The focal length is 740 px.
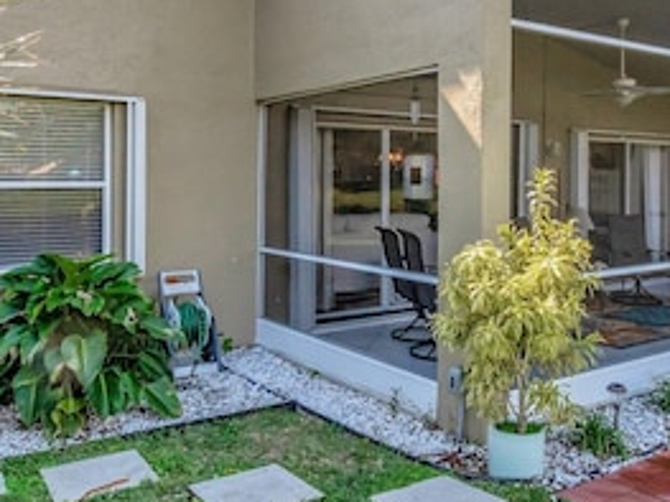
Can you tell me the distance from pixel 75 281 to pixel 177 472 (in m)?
1.93

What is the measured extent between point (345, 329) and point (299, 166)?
6.42ft

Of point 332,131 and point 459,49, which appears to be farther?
point 332,131

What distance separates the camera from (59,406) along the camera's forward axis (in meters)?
5.92

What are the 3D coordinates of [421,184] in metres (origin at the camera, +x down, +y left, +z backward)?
(-0.90, -1.16, -9.57)

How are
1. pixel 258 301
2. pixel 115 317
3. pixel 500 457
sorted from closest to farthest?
pixel 500 457
pixel 115 317
pixel 258 301

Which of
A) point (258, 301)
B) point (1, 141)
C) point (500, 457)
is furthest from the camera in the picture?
point (258, 301)

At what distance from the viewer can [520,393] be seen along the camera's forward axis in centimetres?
495

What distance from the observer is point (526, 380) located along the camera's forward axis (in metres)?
4.96

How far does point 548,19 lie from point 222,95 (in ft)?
14.4

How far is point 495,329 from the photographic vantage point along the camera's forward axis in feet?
15.6

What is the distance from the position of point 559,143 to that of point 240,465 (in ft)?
26.6

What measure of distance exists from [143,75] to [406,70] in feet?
9.66

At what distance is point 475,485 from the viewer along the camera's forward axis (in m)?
4.86

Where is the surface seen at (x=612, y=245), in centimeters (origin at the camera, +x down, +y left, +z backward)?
(-10, -411, -1061)

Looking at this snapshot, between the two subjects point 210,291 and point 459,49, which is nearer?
point 459,49

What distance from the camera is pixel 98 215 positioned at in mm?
7574

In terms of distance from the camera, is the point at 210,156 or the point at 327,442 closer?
the point at 327,442

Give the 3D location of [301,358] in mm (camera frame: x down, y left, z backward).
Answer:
(1072, 317, -7780)

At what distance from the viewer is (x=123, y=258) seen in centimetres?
763

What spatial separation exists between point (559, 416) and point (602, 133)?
8.60 meters

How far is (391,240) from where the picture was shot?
8050 millimetres

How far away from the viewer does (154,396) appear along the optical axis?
20.2 feet
